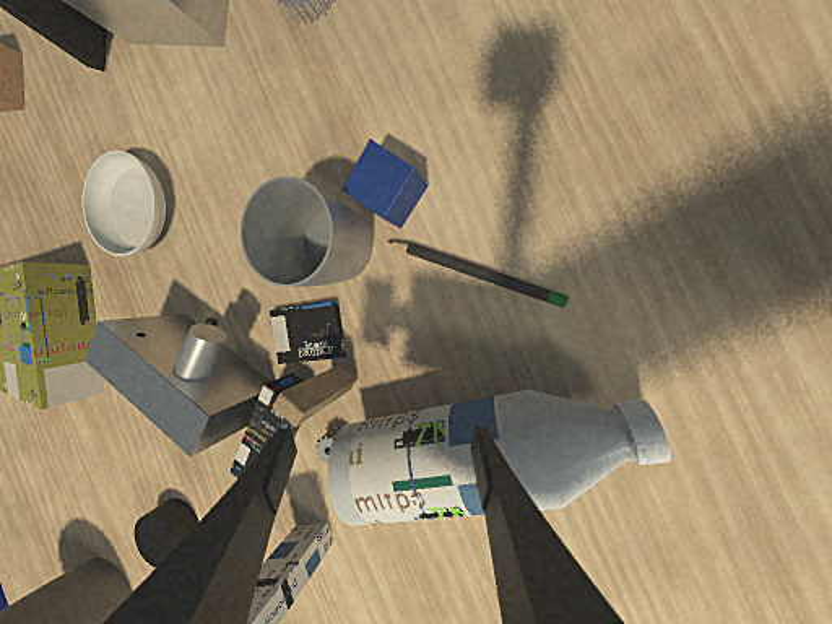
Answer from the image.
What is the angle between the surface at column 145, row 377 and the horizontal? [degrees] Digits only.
0
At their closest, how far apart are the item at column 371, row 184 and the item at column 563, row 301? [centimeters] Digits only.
1
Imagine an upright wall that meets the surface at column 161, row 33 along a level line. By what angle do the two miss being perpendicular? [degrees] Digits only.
90
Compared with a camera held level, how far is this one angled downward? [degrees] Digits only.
73
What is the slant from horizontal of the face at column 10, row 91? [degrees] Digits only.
90
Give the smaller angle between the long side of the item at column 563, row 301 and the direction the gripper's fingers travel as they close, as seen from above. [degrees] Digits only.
19
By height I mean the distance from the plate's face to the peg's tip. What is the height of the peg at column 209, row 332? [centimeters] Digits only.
3
